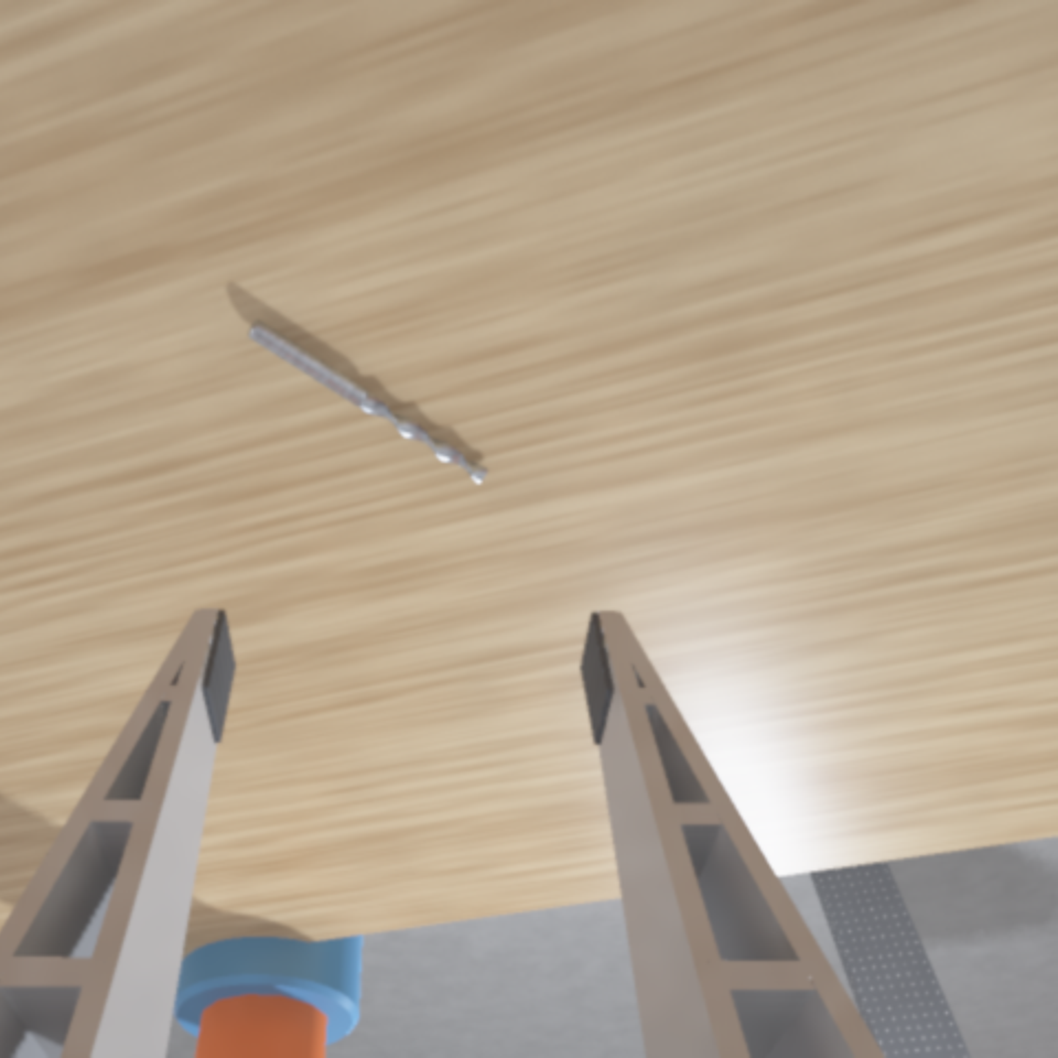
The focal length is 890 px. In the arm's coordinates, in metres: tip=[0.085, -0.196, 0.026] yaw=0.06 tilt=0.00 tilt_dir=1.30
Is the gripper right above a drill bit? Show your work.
Drill bit: pixel (355, 395)
Going straight down, the gripper lands at: (409, 384)
Offset right in the picture: about -0.013 m
Offset up in the picture: about 0.000 m
Picture right, in the arm's axes = (cos(yaw), sin(yaw)) = (cos(0.06), sin(0.06)) = (0.998, 0.060)
Picture up, in the arm's axes = (-sin(yaw), cos(yaw)) = (-0.060, 0.998)
Move = offset right * picture right + offset up * picture up = -0.013 * (0.998, 0.060) + 0.000 * (-0.060, 0.998) = (-0.013, -0.001) m
New position = tip + move = (0.085, -0.196) + (-0.013, -0.001) = (0.072, -0.197) m
Distance to move = sqrt((-0.013)^2 + (-0.001)^2) = 0.013 m
Lined up (within 0.02 m)? 0.013 < 0.02, so yes
